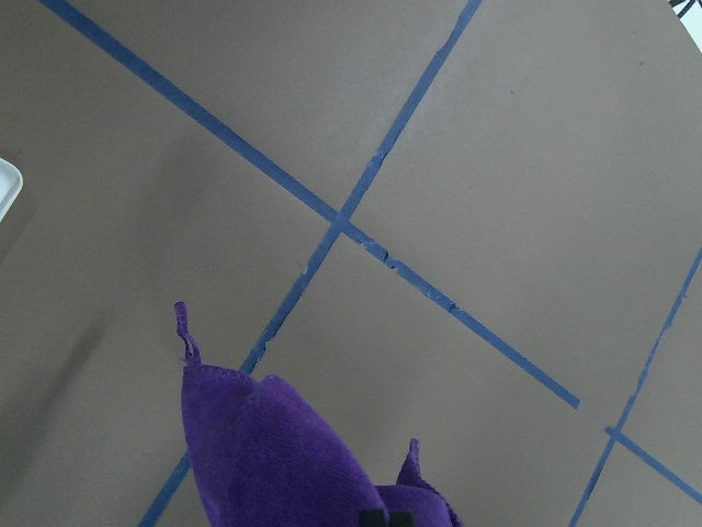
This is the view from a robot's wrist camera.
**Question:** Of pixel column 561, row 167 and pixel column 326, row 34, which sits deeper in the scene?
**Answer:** Pixel column 561, row 167.

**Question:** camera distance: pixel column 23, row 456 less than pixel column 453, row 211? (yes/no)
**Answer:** Yes.

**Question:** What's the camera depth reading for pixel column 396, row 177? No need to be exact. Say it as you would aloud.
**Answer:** Forty centimetres.

